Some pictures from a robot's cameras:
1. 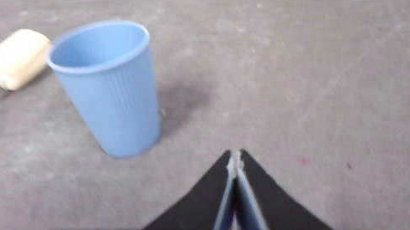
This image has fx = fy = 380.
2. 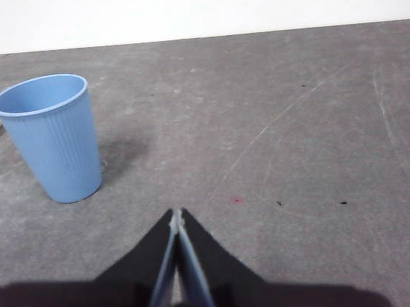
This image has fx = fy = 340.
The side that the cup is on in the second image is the left.
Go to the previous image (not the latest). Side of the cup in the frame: left.
